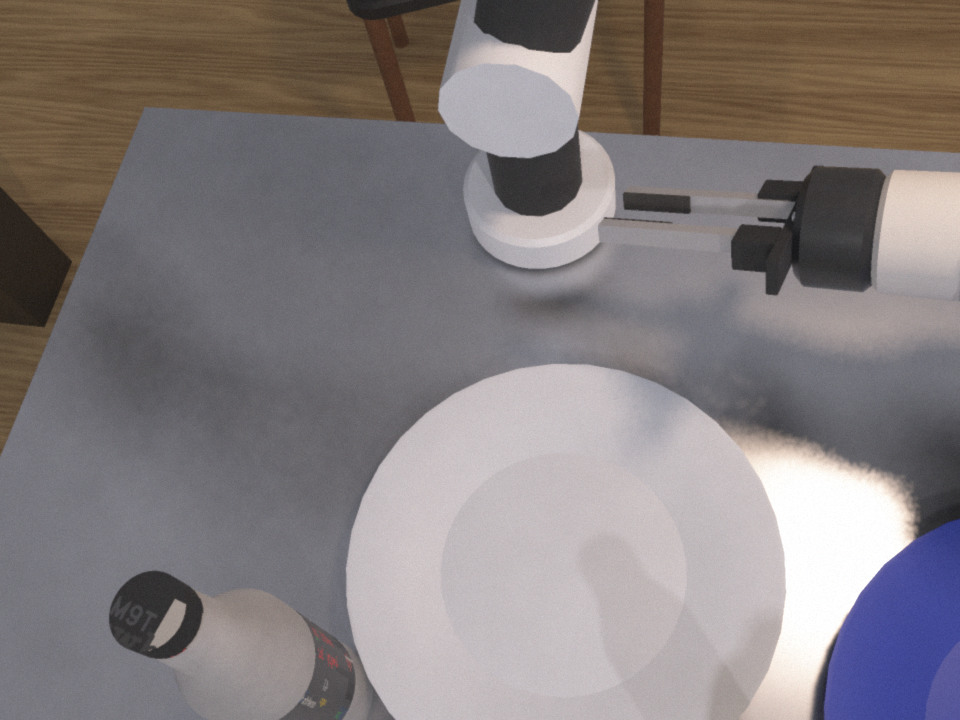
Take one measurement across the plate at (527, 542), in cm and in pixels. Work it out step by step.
True span ≈ 25.0 cm
Edge pixels: (350, 542), (782, 542)
Span in pixels = 782 − 350 = 432 px
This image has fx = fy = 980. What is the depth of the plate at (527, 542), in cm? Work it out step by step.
Depth = focal length × true span ÷ span in pixels = 980 × 25.0 ÷ 432 = 56.7 cm
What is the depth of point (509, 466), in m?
0.612
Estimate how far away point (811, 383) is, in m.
0.612
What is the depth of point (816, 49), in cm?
170.1
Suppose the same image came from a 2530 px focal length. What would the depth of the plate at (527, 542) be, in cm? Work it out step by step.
Depth = focal length × true span ÷ span in pixels = 2530 × 25.0 ÷ 432 = 146.4 cm
